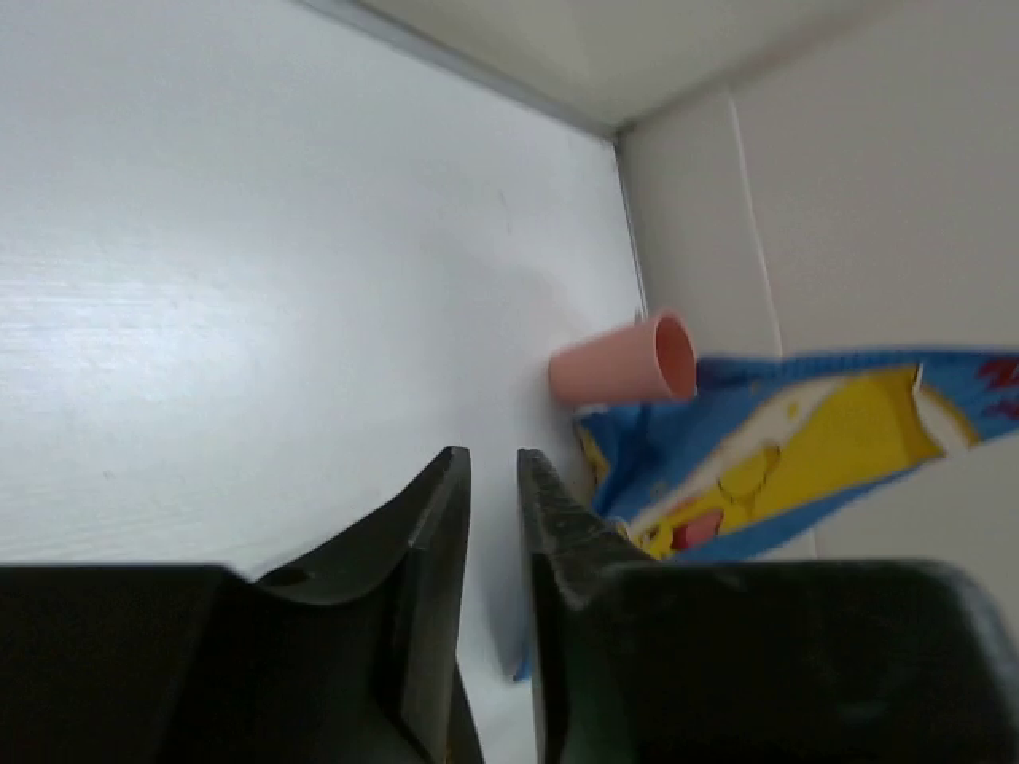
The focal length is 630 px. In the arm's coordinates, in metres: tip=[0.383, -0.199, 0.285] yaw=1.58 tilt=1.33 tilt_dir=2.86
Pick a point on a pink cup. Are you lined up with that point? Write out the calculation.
Pink cup: at (624, 363)
Going straight down, the gripper lands at: (107, 527)
Gap right in the picture ≈ 0.364 m
Gap up in the picture ≈ 0.163 m
Picture right, in the arm's axes = (cos(yaw), sin(yaw)) = (cos(1.58), sin(1.58)) = (-0.009, 1.000)
Picture up, in the arm's axes = (-sin(yaw), cos(yaw)) = (-1.000, -0.009)
Move = gap right · picture right + gap up · picture up = 0.364 · (-0.009, 1.000) + 0.163 · (-1.000, -0.009) = (-0.166, 0.363) m
Target = tip + move = (0.383, -0.199) + (-0.166, 0.363) = (0.217, 0.164) m
Distance to move = √((-0.166)² + 0.363²) = 0.399 m
Lined up (within 0.02 m)? 0.399 ≥ 0.02, so no
